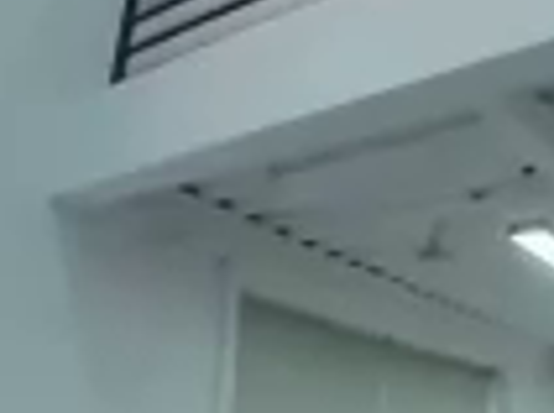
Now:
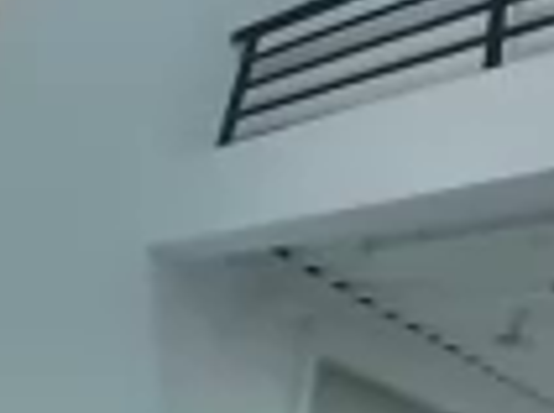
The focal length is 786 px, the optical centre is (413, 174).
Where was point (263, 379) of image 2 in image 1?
[185, 320]
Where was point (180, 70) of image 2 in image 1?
[63, 11]
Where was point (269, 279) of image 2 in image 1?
[178, 218]
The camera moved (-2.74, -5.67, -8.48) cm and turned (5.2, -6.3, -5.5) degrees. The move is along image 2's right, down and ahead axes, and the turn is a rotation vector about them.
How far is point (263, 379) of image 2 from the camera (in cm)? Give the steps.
Same point in image 1: (185, 320)
Lens distortion: too large to triangulate
Depth by eye: about 371.0 cm
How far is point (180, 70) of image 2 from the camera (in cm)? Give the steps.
Same point in image 1: (63, 11)
Lens distortion: too large to triangulate
Depth by eye: about 361.9 cm
